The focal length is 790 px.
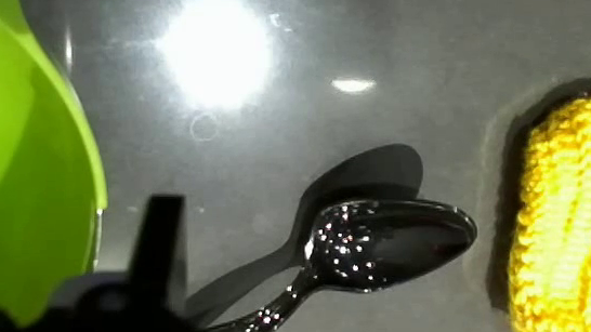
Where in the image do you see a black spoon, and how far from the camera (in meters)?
[390, 244], 0.358 meters

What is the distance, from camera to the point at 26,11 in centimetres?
28.9

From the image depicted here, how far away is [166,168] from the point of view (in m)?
0.34

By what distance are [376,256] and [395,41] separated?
97 mm

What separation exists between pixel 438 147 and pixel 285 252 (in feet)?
0.29

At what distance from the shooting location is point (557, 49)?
14.59 inches

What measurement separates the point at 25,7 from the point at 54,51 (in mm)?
20

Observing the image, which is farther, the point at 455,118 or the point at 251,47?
the point at 455,118

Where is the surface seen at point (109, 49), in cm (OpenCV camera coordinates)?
(-7.3, -4.6, 30.5)

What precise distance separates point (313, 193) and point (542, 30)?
0.13m

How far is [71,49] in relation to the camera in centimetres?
30.1

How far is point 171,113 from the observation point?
0.33 metres

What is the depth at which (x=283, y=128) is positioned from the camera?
34.5cm

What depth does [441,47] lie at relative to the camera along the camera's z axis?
0.35 meters

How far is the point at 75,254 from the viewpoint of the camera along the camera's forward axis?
0.27 metres

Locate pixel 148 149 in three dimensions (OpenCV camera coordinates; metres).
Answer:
(-0.062, -0.007, 0.330)

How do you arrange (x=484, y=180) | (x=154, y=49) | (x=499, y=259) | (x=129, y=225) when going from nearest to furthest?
(x=154, y=49) < (x=129, y=225) < (x=484, y=180) < (x=499, y=259)
